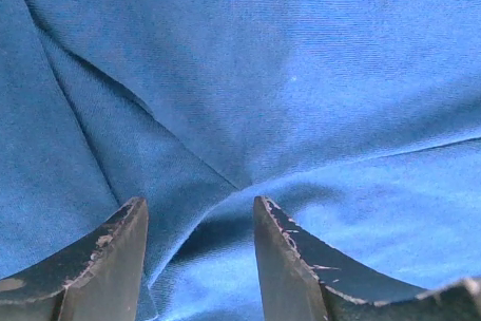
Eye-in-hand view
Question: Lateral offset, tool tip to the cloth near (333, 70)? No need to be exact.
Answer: 5 cm to the right

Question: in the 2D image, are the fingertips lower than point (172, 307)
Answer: no

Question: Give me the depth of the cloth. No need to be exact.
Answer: 15 cm

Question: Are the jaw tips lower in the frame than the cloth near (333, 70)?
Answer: yes

